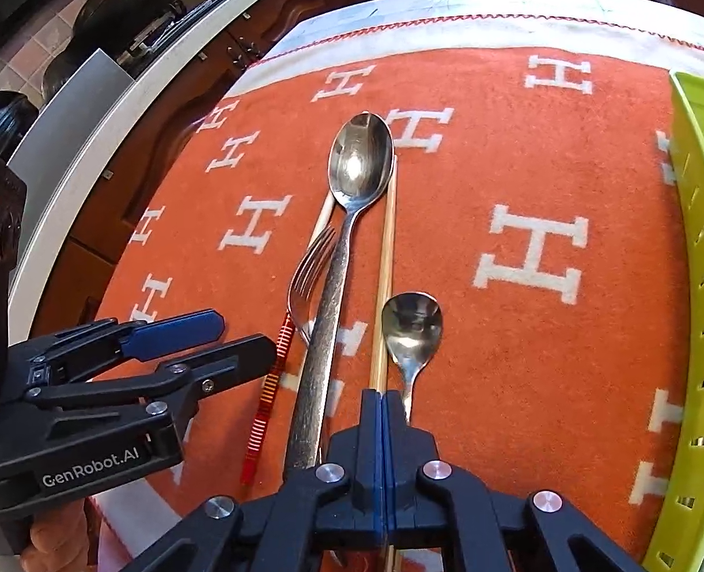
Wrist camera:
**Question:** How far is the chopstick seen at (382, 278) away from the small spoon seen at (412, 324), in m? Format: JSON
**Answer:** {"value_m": 0.029}

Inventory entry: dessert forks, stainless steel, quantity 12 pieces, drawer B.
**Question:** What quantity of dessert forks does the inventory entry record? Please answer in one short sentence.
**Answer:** The entry records 12 pieces.

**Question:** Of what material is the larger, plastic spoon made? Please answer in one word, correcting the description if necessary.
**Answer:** Metal

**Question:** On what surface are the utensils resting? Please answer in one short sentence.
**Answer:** The utensils are resting on an orange cloth with a pale letter pattern.

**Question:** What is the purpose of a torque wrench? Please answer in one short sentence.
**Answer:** A torque wrench is used to tighten a fastener to a specified torque.

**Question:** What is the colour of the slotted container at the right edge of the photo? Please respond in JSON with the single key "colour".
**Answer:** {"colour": "yellow-green"}

